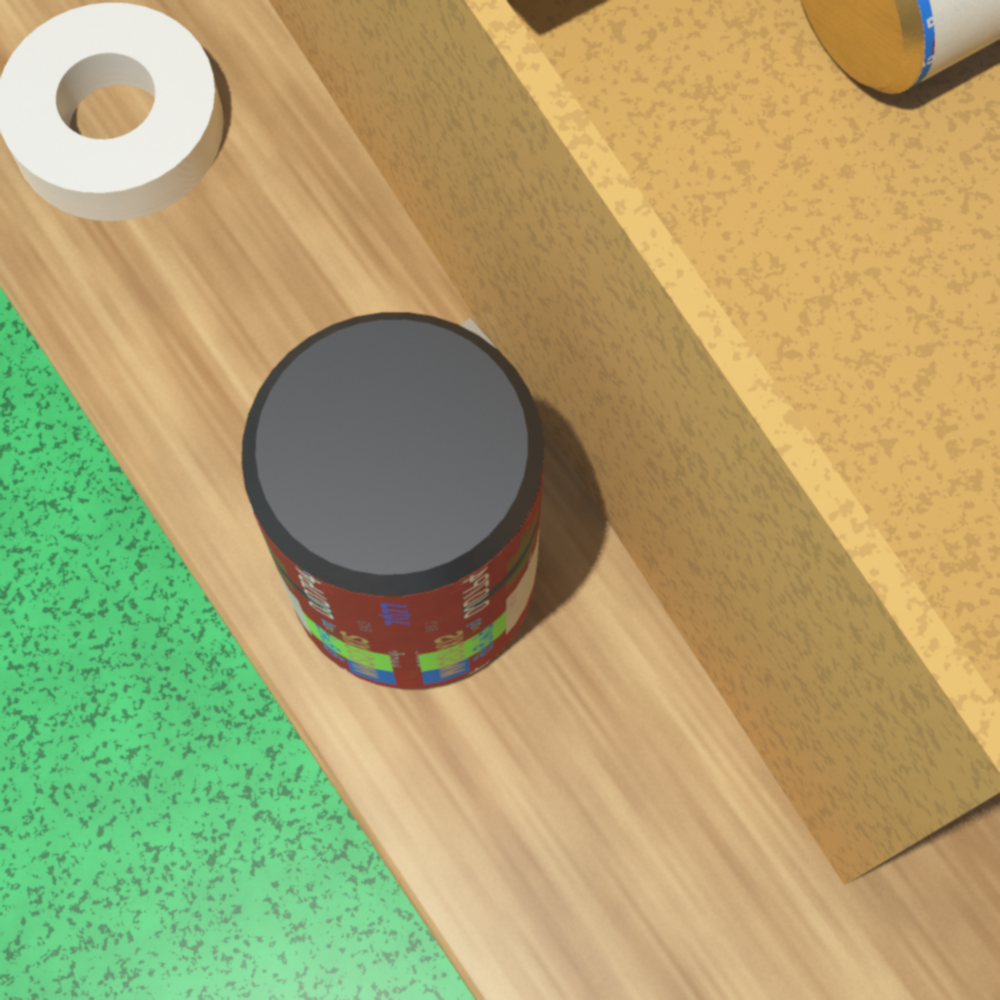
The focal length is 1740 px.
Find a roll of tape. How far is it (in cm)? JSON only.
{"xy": [91, 65], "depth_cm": 56.7}
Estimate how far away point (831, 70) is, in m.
0.58
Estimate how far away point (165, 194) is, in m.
0.56
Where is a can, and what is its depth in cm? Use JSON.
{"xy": [399, 495], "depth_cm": 41.8}
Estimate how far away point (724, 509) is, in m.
0.41
